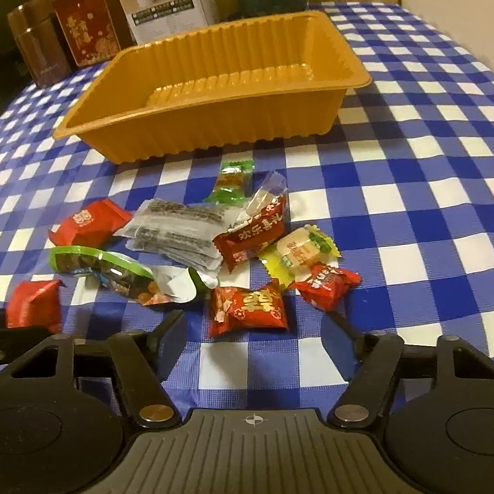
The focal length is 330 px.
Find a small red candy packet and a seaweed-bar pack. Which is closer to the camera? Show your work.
Small red candy packet: pixel (248, 306), depth ≈ 17.3 cm
Seaweed-bar pack: pixel (179, 228), depth ≈ 21.1 cm
Compare the depths: 17.3 < 21.1
Answer: small red candy packet
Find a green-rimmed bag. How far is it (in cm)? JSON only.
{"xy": [108, 270], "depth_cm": 19.3}
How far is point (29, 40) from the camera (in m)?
0.449
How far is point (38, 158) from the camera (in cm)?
36.0
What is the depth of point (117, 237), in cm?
24.5
